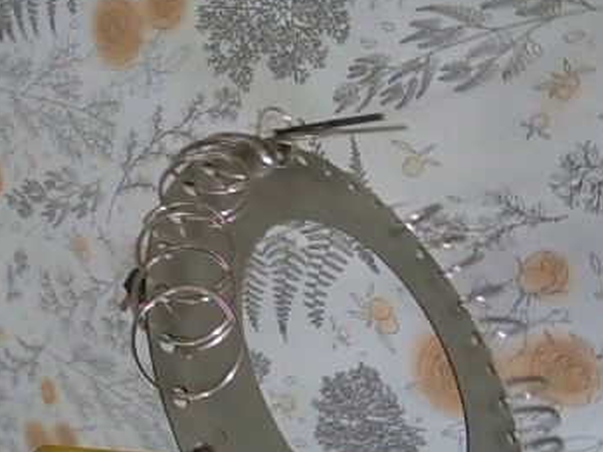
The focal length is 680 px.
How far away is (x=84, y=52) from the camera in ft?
1.271

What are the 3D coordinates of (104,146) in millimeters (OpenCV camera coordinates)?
(-118, -48, 394)

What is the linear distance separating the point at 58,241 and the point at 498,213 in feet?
0.956

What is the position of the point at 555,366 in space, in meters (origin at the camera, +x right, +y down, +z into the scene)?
(0.097, 0.054, 0.274)

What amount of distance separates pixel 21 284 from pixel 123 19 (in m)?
0.220

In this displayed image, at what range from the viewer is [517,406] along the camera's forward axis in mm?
285

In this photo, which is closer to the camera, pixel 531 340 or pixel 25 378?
pixel 531 340

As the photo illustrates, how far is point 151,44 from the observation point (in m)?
0.357

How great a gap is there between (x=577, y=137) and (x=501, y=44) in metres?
0.044

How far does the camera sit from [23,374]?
1.641ft

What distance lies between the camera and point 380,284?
310mm

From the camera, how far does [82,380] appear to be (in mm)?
456

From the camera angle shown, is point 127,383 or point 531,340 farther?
point 127,383

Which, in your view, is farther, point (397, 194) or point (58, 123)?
point (58, 123)

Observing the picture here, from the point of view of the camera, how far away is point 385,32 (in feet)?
0.932

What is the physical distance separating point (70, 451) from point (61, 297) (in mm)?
338

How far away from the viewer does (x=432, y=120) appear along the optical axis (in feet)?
0.922
